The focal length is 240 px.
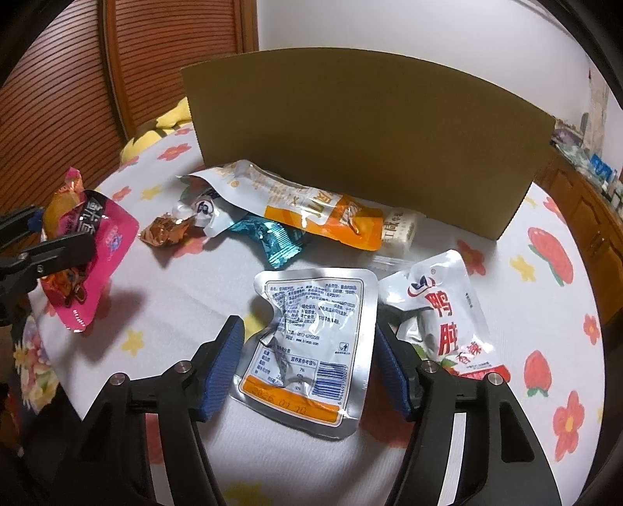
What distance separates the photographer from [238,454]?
7.9cm

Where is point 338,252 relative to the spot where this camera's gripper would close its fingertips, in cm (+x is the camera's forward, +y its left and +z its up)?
(2.7, -2.1, 3.9)

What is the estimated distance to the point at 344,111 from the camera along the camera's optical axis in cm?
14.0

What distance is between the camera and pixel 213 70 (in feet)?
0.460

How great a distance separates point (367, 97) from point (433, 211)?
0.101m

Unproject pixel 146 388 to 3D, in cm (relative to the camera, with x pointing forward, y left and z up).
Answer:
(6.2, 5.6, -4.7)

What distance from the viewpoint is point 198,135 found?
0.203m

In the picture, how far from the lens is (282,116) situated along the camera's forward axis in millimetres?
160

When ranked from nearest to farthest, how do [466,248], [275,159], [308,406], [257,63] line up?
[308,406], [257,63], [466,248], [275,159]

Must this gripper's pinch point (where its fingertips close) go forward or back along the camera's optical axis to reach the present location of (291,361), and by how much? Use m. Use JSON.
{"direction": "back", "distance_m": 0.031}

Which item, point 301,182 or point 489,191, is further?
point 301,182

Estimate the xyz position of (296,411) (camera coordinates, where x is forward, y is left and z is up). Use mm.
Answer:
(89, 4, -67)

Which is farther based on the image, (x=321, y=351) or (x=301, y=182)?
(x=301, y=182)

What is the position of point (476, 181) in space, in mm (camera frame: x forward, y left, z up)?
(134, -122, 55)

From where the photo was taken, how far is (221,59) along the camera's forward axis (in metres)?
0.130

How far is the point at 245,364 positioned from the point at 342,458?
6.5 centimetres

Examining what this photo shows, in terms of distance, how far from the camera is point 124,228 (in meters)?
0.102

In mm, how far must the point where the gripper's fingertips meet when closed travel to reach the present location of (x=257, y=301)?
31

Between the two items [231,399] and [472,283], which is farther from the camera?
[472,283]

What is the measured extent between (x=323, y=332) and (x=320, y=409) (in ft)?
0.115

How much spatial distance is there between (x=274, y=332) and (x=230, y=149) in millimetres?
178

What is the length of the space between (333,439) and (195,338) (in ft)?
0.295

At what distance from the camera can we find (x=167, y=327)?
0.123m

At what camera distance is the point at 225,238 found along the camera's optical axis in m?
0.170

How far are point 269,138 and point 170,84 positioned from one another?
0.873 metres

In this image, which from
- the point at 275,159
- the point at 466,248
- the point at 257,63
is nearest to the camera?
the point at 257,63

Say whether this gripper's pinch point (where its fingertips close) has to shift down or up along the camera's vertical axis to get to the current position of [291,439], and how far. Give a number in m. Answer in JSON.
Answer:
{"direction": "down", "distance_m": 0.046}
